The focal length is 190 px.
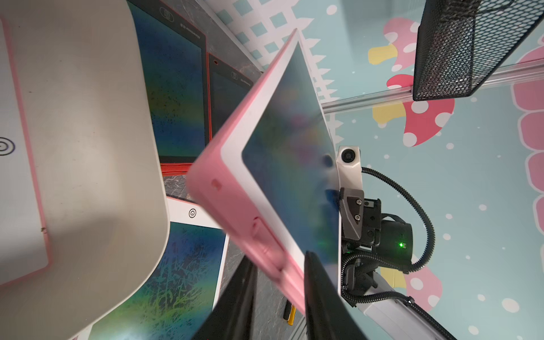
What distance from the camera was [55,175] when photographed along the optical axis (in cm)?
16.6

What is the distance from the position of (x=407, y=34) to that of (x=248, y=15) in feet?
1.255

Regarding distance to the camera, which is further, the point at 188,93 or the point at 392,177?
the point at 392,177

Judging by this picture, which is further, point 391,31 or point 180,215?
point 391,31

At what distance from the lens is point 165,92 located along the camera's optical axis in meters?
0.261

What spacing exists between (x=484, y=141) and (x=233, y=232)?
807 millimetres

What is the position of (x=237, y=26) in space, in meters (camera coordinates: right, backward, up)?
(-0.076, -0.402, 0.276)

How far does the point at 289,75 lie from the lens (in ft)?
0.460

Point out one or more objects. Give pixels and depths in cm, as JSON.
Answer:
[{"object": "box", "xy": [88, 117], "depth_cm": 18.6}]

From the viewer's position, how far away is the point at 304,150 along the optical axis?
0.148 meters

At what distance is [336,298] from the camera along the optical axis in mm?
63

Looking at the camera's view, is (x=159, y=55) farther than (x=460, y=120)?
No

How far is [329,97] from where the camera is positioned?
2.326ft

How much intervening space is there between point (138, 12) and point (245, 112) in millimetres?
262

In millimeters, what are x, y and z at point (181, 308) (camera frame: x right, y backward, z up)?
(-132, -274, -194)

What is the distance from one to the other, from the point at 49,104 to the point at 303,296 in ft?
0.810

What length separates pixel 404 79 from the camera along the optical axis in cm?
61.8

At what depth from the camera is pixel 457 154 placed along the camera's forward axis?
581 mm
